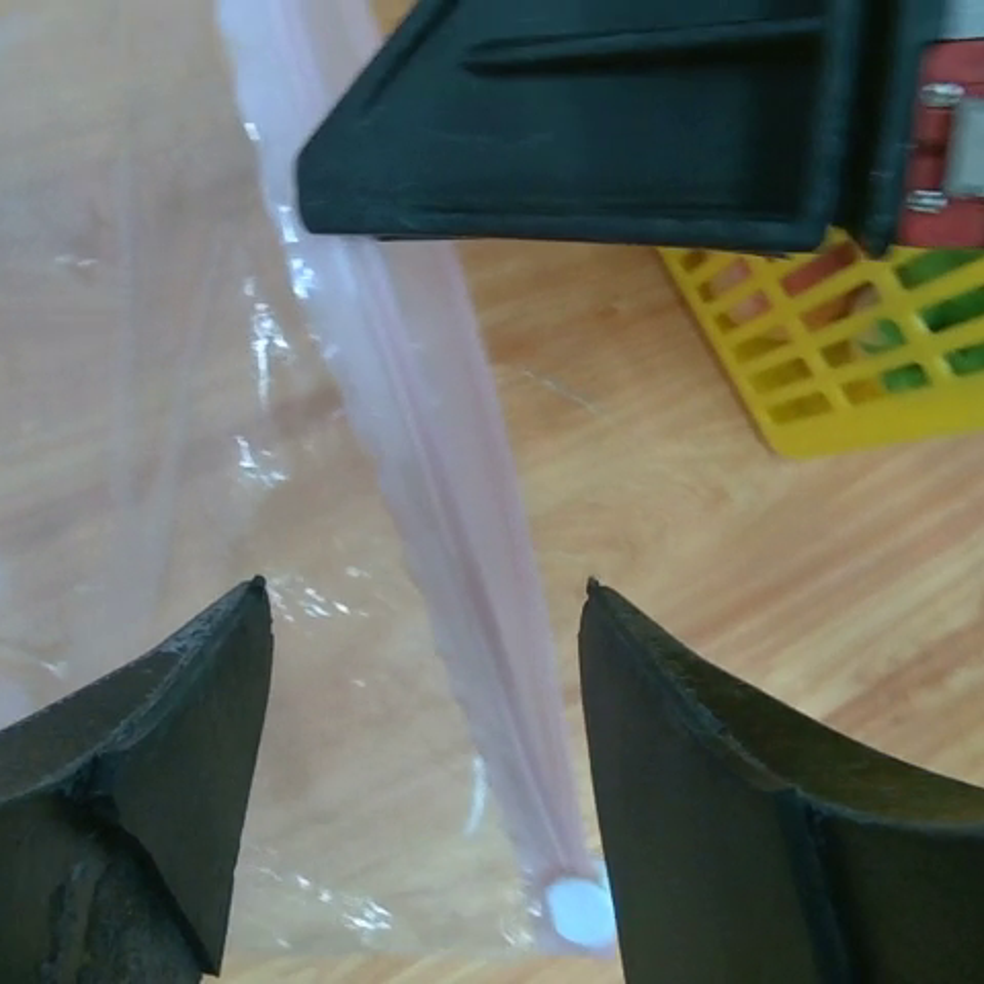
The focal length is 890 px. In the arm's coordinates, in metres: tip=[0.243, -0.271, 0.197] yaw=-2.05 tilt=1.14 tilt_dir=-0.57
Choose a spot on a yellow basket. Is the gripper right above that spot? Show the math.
Yellow basket: at (855, 378)
Spot straight below the gripper: (327, 662)
Offset right in the picture ≈ 0.171 m
Offset up in the picture ≈ 0.097 m
Picture right, in the arm's axes = (cos(yaw), sin(yaw)) = (cos(-2.05), sin(-2.05)) = (-0.461, -0.887)
Picture up, in the arm's axes = (-sin(yaw), cos(yaw)) = (0.887, -0.461)
Move = offset right × picture right + offset up × picture up = 0.171 × (-0.461, -0.887) + 0.097 × (0.887, -0.461) = (0.007, -0.196) m
Goal = tip + move = (0.243, -0.271) + (0.007, -0.196) = (0.250, -0.467) m
Distance to move = √(0.007² + (-0.196)²) = 0.196 m
Lined up (within 0.02 m)? 0.196 ≥ 0.02, so no
